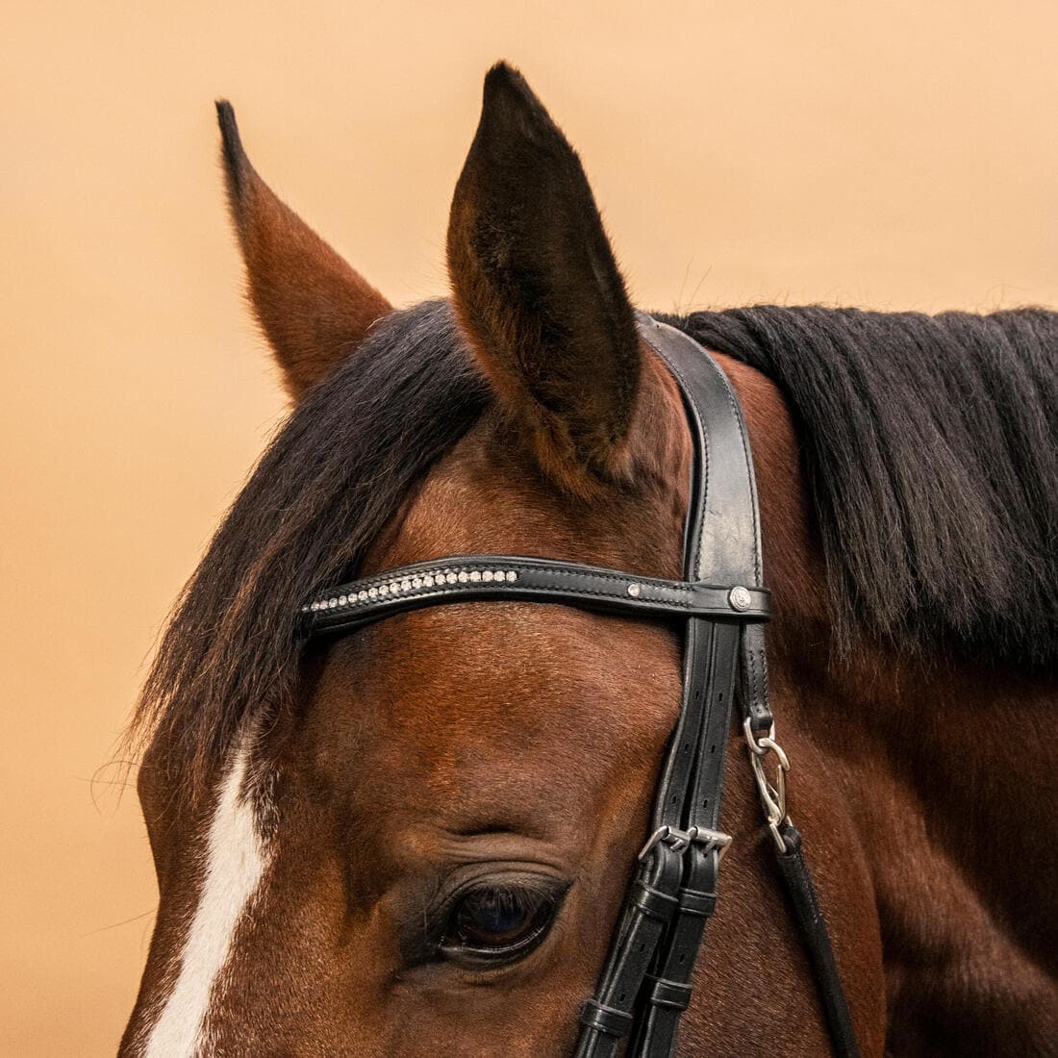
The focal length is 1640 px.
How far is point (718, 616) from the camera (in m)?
0.71
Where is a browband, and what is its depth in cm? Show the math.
Position in the image: (527, 590)
Opposite edges: (302, 612), (768, 592)
Size in the image = √((768 − 302)² + (612 − 592)²) = 466 px
Actual size ≈ 19.9 cm
Depth = focal length × actual size / size in the image = 1640 × 19.9 / 466 = 70.0 cm
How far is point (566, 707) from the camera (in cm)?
67.3
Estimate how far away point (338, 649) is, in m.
0.70
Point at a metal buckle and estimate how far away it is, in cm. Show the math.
Position in the image: (764, 783)
Opposite edges: (747, 717), (784, 852)
Size in the image = √((784 − 747)² + (852 − 717)²) = 140 px
Actual size ≈ 6.0 cm
Depth = focal length × actual size / size in the image = 1640 × 6.0 / 140 = 70.3 cm
